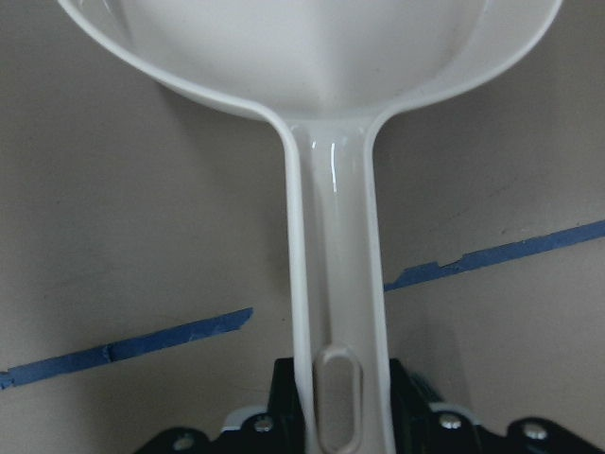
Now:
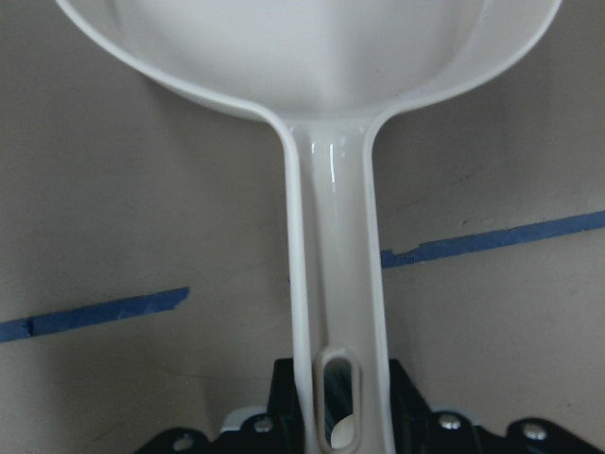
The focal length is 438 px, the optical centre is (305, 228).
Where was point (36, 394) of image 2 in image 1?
[117, 416]
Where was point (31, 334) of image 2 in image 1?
[111, 359]
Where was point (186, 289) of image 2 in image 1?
[250, 310]
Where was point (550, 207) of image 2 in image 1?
[583, 212]
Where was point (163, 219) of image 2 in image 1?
[225, 246]
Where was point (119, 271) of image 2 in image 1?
[187, 297]
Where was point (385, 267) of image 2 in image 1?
[430, 278]
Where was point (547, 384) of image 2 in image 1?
[591, 380]
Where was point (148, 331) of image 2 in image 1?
[217, 351]
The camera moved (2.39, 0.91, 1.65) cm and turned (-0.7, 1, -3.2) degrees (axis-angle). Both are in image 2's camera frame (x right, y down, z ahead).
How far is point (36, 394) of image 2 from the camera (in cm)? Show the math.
In image 1: (117, 416)
Lens distortion: small
Corrected for the turn = (117, 416) rotated by (0.7, -1, 3.2) degrees = (99, 400)
Shift in x = 99 - 36 = 63 px
Pixels from centre = 99 - 305 = -206 px
Depth = (focal length * move right - pixels from centre * move ahead) / shift = (438 * 2.39 - (-206) * 1.65) / 63 = (1046.82 - (-339.9)) / 63 = 1386.72 / 63 = 22.0 cm
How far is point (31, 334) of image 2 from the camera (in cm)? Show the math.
In image 1: (111, 359)
Lens distortion: small
Corrected for the turn = (111, 359) rotated by (0.7, -1, 3.2) degrees = (96, 343)
Shift in x = 96 - 31 = 65 px
Pixels from centre = 96 - 305 = -209 px
Depth = (focal length * move right - pixels from centre * move ahead) / shift = (438 * 2.39 - (-209) * 1.65) / 65 = (1046.82 - (-344.85)) / 65 = 1391.67 / 65 = 21.4 cm
